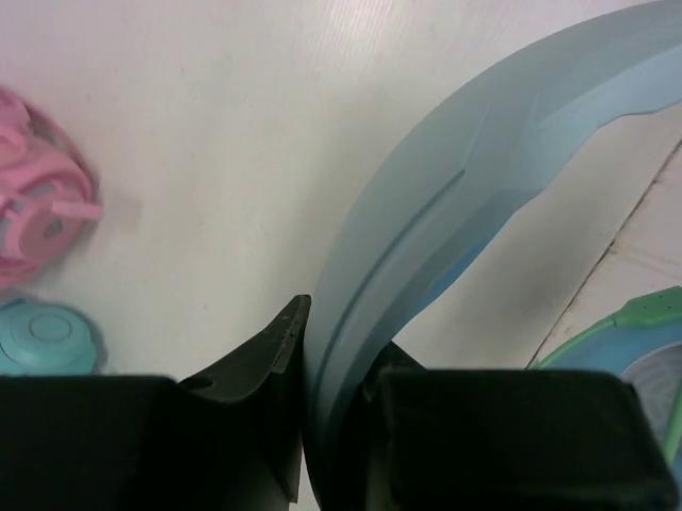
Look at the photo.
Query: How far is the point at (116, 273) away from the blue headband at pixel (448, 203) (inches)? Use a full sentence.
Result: The estimated distance from the blue headband at pixel (448, 203) to the point at (116, 273) is 15.6 in.
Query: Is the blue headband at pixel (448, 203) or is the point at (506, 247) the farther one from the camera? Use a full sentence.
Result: Looking at the blue headband at pixel (448, 203) and the point at (506, 247), the one further back is the point at (506, 247).
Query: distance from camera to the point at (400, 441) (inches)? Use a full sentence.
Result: The photo places the point at (400, 441) at a depth of 1.3 in.
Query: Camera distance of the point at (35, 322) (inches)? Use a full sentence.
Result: The point at (35, 322) lies at roughly 14.6 in from the camera.
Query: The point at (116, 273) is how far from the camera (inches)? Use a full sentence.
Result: The depth of the point at (116, 273) is 15.5 in.
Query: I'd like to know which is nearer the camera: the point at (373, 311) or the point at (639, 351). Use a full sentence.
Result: Depth-wise, of the point at (373, 311) and the point at (639, 351), the nearer is the point at (373, 311).
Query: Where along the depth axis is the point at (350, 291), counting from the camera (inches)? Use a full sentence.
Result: In this image, the depth of the point at (350, 291) is roughly 3.4 in.
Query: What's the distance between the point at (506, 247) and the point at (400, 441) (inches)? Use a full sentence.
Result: The point at (506, 247) and the point at (400, 441) are 14.4 in apart.
